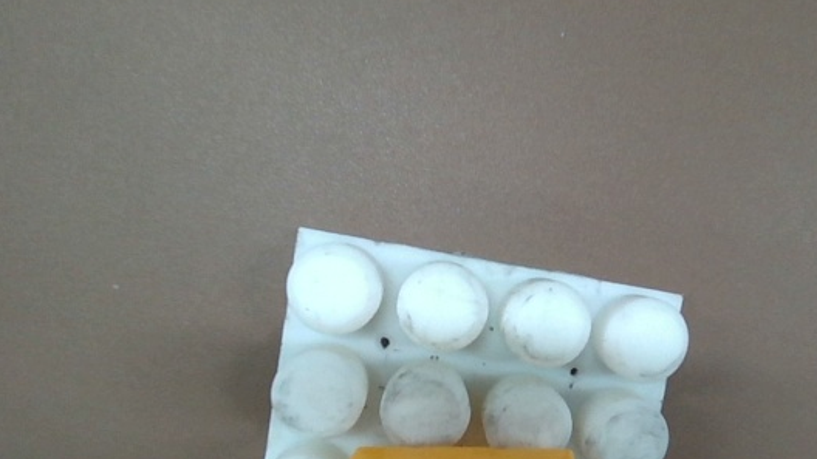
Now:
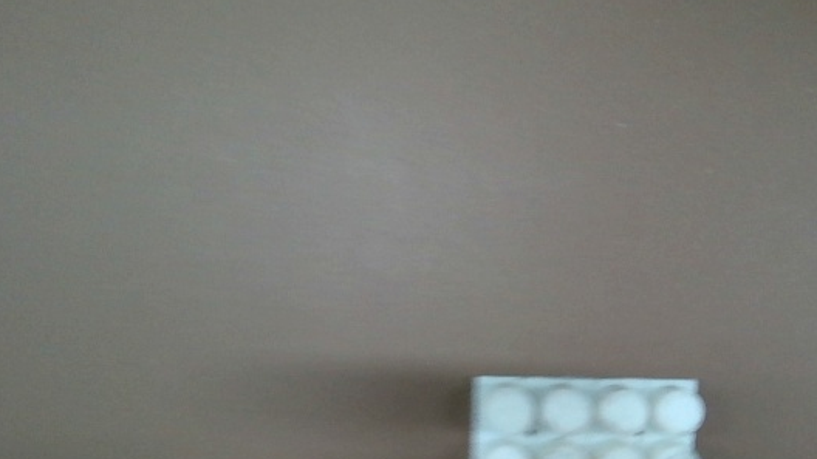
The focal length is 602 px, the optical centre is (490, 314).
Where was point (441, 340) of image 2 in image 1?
[244, 156]
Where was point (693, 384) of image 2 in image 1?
[676, 300]
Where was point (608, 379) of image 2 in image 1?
[533, 269]
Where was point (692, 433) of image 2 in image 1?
[661, 380]
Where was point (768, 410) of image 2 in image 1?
[790, 365]
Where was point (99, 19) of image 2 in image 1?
out of view
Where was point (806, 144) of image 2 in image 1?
out of view
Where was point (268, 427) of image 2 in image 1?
out of view
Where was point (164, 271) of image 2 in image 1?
out of view
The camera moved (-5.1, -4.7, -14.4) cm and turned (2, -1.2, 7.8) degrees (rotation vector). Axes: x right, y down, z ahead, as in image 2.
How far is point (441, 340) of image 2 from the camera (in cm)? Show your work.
In image 1: (244, 156)
Lens distortion: small
Corrected for the turn = (244, 156) rotated by (-2, 1.2, -7.8) degrees = (243, 213)
Parallax in x = 243 - 441 = -198 px
Pixels from centre = 243 - 490 = -247 px
Depth = (focal length * move right - pixels from centre * move ahead) / parallax = (602 * (-5.1) - (-247) * (-14.4)) / (-198) = (-3070.2 - 3556.8) / (-198) = -6627 / (-198) = 33.5 cm
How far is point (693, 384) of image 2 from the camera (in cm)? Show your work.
In image 1: (676, 300)
Lens distortion: small
Corrected for the turn = (676, 300) rotated by (-2, 1.2, -7.8) degrees = (687, 295)
Parallax in y = 295 - 384 = -89 px
Pixels from centre = 295 - 314 = -19 px
Depth = (focal length * move down - pixels from centre * move ahead) / parallax = (602 * (-4.7) - (-19) * (-14.4)) / (-89) = (-2829.4 - 273.6) / (-89) = -3103 / (-89) = 34.9 cm
